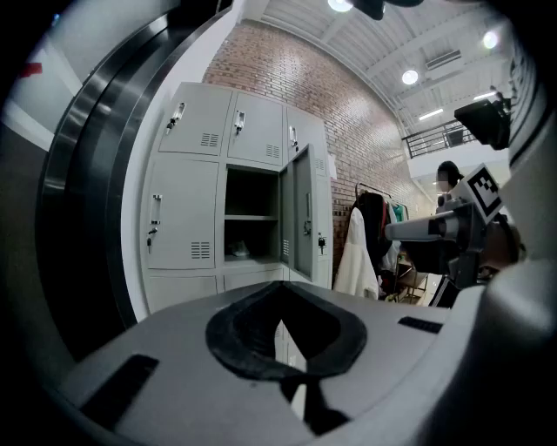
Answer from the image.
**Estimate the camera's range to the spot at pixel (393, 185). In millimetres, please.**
2243 mm

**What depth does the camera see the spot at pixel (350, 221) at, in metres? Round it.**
1.12 m

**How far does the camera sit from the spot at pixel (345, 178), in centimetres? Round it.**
144 cm

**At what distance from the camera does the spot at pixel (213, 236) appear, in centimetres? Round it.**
46 cm

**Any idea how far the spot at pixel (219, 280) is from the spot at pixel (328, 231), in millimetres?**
586 mm

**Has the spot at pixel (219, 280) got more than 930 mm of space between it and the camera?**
No

